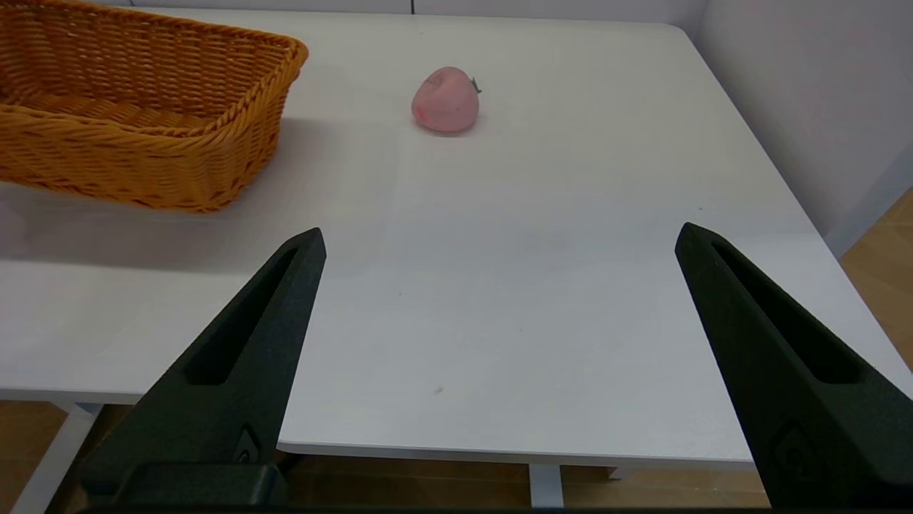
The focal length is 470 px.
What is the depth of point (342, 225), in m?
0.330
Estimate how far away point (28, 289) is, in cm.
28.2
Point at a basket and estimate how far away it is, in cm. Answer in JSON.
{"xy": [144, 93], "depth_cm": 42.2}
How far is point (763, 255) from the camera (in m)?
0.330
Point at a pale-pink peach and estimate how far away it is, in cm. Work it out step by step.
Pixel: (445, 102)
Edges: (441, 131), (451, 67)
Apparent size = √((451 - 441)² + (131 - 67)²) = 65 px
Actual size ≈ 5.9 cm
Distance from the camera = focal length · actual size / apparent size = 470 · 5.9 / 65 = 42.7 cm
